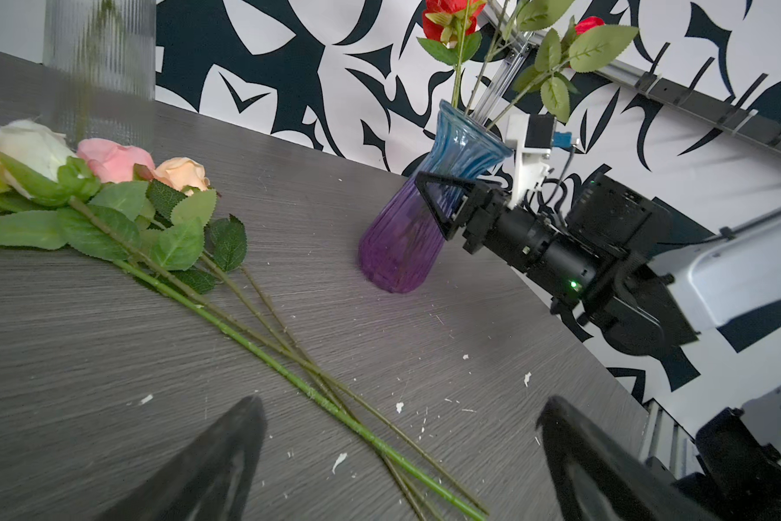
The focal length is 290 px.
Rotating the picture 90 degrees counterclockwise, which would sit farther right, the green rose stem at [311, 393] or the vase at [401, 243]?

the green rose stem

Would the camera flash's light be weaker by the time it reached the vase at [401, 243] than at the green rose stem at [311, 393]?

yes

